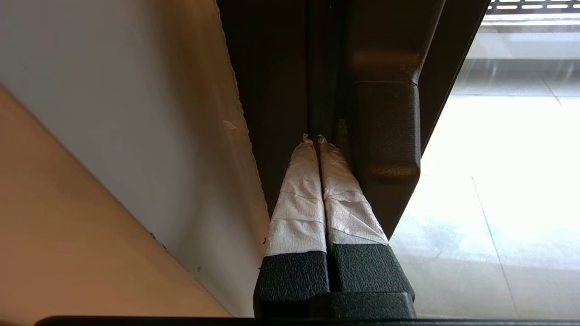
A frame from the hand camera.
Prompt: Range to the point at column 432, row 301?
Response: 109.1cm

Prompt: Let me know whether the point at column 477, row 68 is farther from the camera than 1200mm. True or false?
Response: true

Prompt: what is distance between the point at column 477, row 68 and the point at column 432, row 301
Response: 135.8cm

